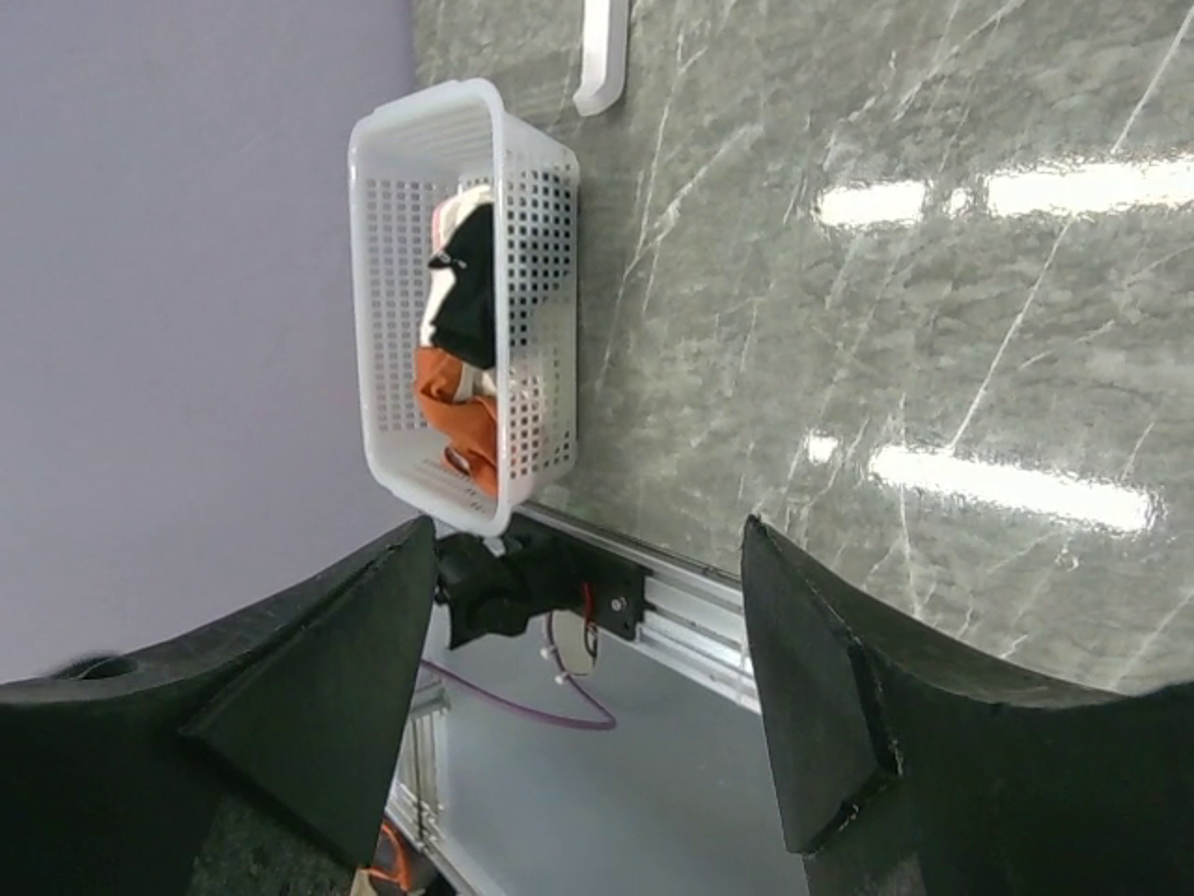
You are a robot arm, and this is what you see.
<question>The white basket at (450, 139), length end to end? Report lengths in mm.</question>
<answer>The maximum extent of the white basket at (450, 139) is roughly 353 millimetres.</answer>
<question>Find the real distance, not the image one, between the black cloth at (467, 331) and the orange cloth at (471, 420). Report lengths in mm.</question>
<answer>Going straight from the black cloth at (467, 331) to the orange cloth at (471, 420) covers 76 millimetres.</answer>
